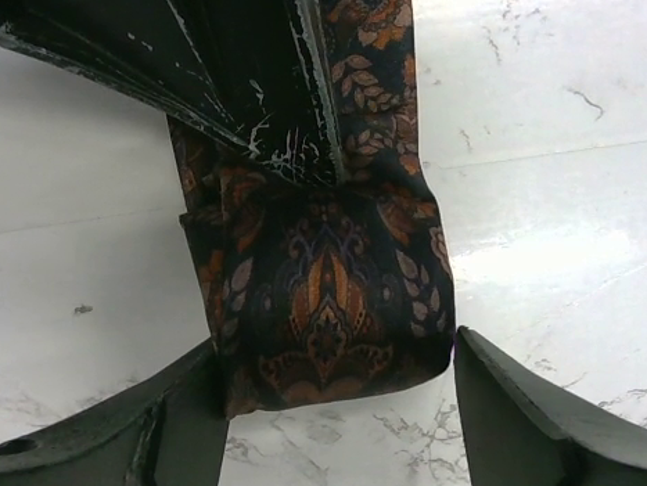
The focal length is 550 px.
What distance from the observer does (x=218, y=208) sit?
0.493ft

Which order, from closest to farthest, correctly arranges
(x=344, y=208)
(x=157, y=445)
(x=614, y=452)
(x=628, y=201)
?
(x=614, y=452)
(x=157, y=445)
(x=344, y=208)
(x=628, y=201)

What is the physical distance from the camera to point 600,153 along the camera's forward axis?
0.157m

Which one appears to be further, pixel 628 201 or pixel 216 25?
pixel 628 201

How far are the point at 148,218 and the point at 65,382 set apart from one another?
0.205ft

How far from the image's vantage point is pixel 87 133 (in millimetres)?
160

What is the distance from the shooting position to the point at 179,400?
0.327 feet

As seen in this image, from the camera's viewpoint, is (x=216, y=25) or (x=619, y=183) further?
(x=619, y=183)

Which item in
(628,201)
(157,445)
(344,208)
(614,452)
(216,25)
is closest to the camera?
(614,452)

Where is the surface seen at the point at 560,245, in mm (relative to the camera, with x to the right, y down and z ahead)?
(72, 1, 163)

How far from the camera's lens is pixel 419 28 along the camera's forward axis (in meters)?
0.152

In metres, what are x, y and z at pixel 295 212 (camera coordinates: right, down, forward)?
(-0.007, -0.007, 0.137)

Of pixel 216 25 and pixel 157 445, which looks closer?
pixel 157 445

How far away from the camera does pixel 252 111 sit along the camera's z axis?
0.129 meters

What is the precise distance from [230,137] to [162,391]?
0.063 metres

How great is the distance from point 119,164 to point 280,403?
0.275 feet

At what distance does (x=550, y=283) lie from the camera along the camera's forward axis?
0.165 meters

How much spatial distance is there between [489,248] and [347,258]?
0.054 meters

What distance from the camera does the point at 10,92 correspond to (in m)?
0.159

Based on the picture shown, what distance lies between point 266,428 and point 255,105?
0.106 m

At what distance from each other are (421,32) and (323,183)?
0.051 meters

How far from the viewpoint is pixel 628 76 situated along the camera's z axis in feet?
0.501

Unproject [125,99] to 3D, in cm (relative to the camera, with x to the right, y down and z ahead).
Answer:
(-5.6, -4.0, 15.8)
